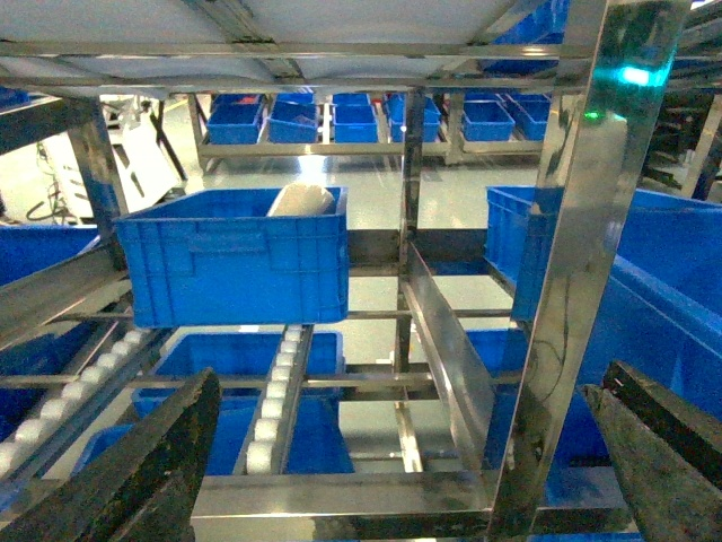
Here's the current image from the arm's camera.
Relative to the camera, the spot at pixel <684, 455> sits at a depth of 8 cm.
The distance between the lens and the spot at pixel <667, 59> is 21 cm.
distance from the spot at pixel <705, 452> to the spot at pixel <32, 307> is roughly 90 cm
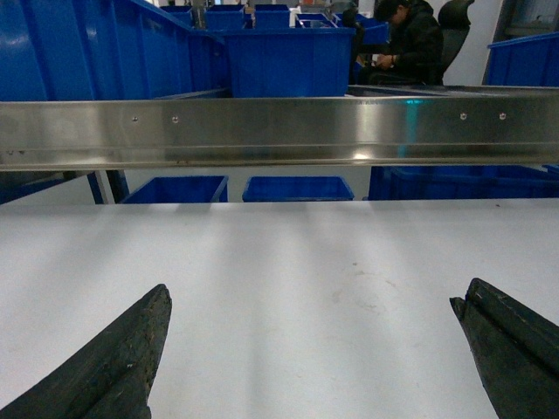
Relative to the camera, the spot at pixel <244, 340> sits at a depth of 35 cm.
The distance between the lens and the spot at pixel <341, 37> is 90 cm.
distance from the spot at pixel <341, 37> to the spot at pixel <244, 340> is roughly 82 cm
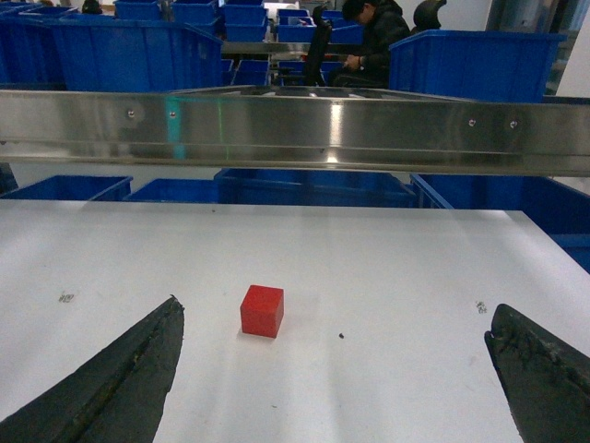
Relative to the camera, the spot at pixel <383, 273> sits at a depth of 46 cm.
The distance between the lens and the spot at pixel <234, 250> is 50 cm.
distance from the spot at pixel <299, 315> to the spot at pixel <234, 250> is roughly 15 cm
